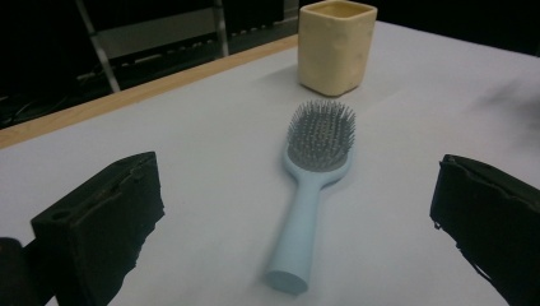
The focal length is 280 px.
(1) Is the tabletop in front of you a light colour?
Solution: Yes, it's light.
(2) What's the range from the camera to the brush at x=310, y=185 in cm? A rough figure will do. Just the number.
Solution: 25
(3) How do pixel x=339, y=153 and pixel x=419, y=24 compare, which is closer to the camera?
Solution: pixel x=339, y=153
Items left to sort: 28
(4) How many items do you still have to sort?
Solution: 28 items.
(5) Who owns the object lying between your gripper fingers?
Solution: I can't tell who owns it from what I see.
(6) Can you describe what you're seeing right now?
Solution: A light blue hairbrush with grey bristles lies on a white table between my dark gripper fingers, with a cream-coloured cup behind it.
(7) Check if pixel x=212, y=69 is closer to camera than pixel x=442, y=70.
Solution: no
